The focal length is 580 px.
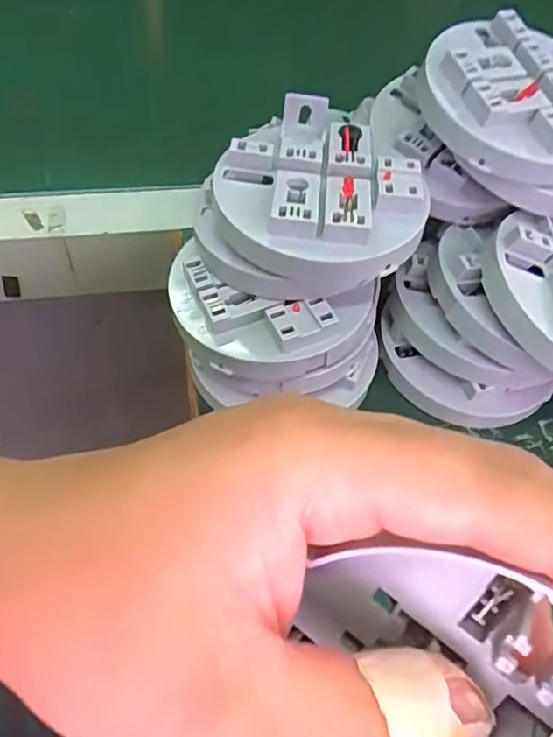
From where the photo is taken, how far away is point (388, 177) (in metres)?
0.275

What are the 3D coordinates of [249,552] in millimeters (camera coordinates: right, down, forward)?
(-5, 35, 109)

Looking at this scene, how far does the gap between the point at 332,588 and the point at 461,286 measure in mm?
196

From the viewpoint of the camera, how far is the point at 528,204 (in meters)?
0.299

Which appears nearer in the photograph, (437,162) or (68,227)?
(437,162)

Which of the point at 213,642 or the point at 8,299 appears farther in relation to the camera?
the point at 8,299

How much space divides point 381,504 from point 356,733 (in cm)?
4.2

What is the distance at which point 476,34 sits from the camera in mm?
315

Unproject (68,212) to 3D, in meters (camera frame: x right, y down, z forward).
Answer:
(-0.135, -0.102, 0.375)

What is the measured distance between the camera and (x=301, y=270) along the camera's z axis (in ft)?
0.849

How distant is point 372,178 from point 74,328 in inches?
10.63

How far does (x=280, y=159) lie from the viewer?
0.908ft

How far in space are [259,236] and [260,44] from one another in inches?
31.09

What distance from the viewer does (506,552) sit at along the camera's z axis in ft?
0.358

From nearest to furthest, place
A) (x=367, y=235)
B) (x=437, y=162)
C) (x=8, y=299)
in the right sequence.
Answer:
(x=367, y=235)
(x=437, y=162)
(x=8, y=299)

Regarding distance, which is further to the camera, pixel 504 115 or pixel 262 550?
pixel 504 115

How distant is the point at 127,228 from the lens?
14.87 inches

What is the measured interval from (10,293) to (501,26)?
1.143 ft

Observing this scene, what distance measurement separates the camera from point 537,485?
0.350 ft

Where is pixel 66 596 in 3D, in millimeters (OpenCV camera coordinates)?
(-41, 45, 114)

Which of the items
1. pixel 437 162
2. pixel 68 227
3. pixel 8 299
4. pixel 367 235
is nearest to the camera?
pixel 367 235

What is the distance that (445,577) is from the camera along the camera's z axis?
0.129 m
